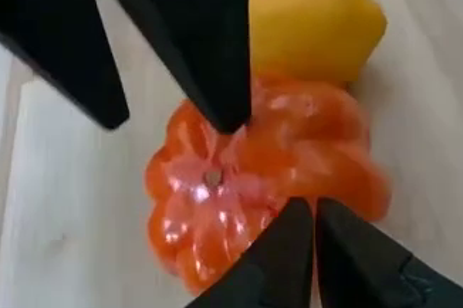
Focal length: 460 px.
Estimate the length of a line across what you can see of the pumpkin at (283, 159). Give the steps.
Actual span ≈ 7.4 cm
Edges: (151, 213), (367, 125)
Span in pixels = √((367 - 151)² + (213 - 125)²) = 233 px
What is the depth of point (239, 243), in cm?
12.4
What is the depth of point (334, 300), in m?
0.084
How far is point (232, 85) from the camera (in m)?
0.122
